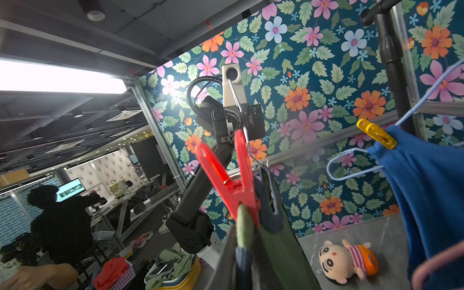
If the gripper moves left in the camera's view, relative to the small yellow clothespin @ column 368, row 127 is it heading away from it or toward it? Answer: Away from it.
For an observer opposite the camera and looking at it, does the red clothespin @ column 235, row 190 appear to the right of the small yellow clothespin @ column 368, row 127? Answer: Yes.
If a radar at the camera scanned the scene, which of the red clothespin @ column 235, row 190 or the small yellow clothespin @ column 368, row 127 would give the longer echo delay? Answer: The small yellow clothespin.
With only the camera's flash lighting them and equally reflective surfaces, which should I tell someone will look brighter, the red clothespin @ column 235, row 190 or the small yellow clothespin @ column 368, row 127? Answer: The red clothespin.
